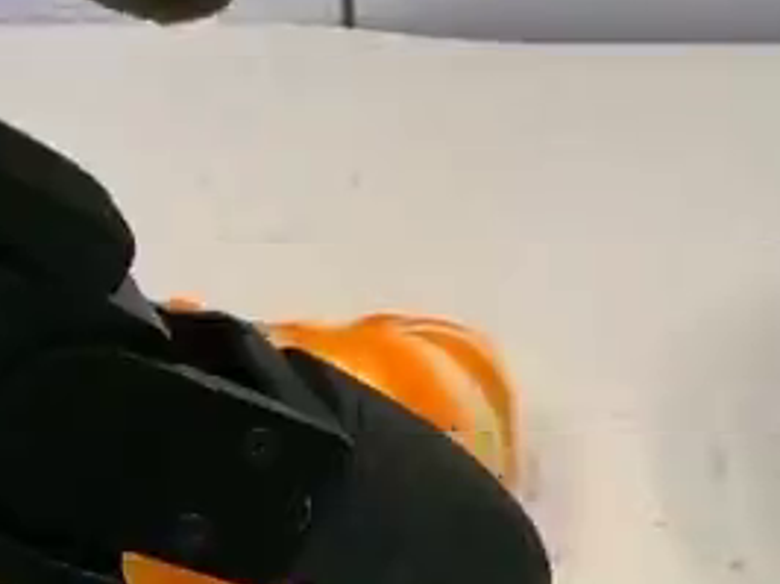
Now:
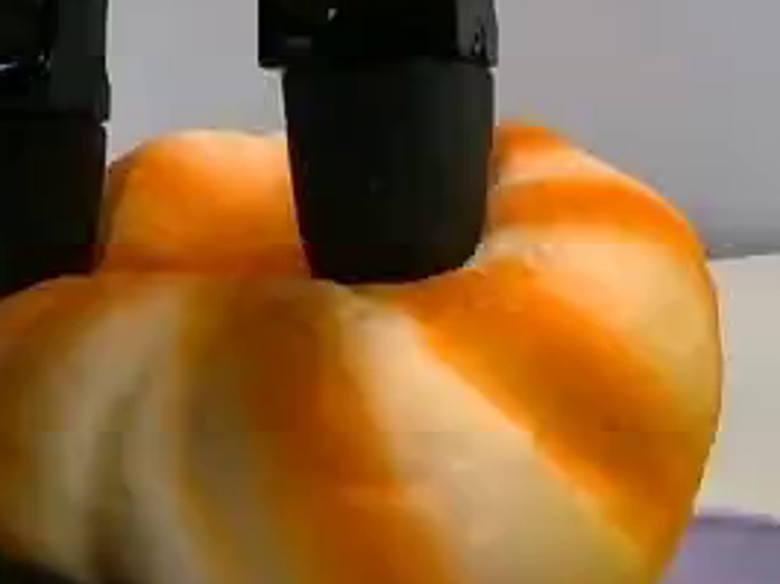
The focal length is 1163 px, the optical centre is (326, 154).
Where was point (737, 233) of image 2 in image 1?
out of view
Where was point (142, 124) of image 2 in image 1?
out of view
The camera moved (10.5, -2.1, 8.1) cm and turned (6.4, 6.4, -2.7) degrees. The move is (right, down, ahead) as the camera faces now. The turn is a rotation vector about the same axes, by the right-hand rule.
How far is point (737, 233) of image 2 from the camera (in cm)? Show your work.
Match in image 1: out of view, so can't triangulate
Depth by eye ≈ 52.7 cm
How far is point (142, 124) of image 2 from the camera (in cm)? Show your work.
Match in image 1: out of view, so can't triangulate
Depth by eye ≈ 52.8 cm
